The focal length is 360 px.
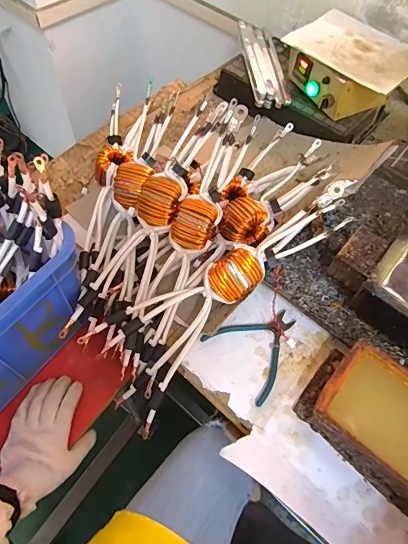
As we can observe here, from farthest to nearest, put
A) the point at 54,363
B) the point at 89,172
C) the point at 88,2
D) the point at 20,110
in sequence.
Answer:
the point at 20,110
the point at 88,2
the point at 89,172
the point at 54,363

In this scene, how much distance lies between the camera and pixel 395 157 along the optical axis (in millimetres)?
834

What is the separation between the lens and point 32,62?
4.508 feet

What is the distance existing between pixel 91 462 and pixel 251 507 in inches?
16.98

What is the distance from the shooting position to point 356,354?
1.639 feet

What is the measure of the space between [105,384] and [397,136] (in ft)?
2.78

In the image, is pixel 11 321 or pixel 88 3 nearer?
pixel 11 321

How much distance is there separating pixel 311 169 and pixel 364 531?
0.60 meters

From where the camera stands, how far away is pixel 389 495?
474 millimetres

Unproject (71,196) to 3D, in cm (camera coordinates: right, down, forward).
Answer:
(-27.2, -15.5, 74.6)

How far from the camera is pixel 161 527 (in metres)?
0.45

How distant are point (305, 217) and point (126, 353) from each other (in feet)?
1.17

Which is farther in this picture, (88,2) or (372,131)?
(88,2)

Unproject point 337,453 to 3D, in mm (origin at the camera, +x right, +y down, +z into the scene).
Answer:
(181, 247, 496)

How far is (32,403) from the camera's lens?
562mm

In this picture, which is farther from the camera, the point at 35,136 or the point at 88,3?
the point at 35,136

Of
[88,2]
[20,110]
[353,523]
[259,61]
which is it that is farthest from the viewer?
[20,110]

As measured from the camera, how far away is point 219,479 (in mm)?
492

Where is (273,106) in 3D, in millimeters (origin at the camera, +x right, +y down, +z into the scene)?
(156, -372, 822)

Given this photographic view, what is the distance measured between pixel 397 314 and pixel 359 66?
523 millimetres

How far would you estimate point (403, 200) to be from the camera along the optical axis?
2.463 feet

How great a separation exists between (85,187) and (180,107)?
320 mm

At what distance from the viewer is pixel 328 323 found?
23.13 inches
